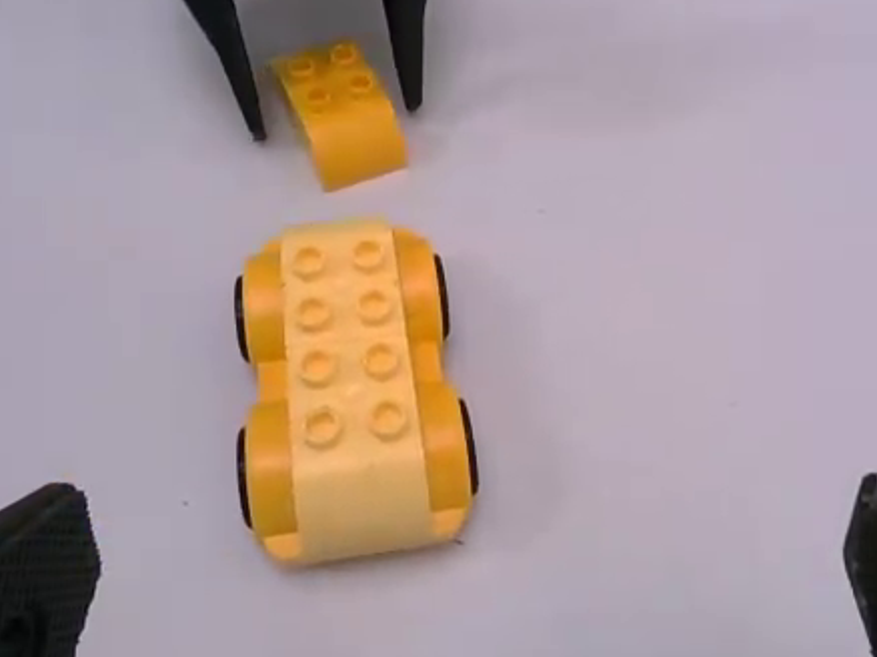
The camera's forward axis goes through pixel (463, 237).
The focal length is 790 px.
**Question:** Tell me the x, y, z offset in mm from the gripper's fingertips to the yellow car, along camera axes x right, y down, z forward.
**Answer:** (-27, 14, 94)

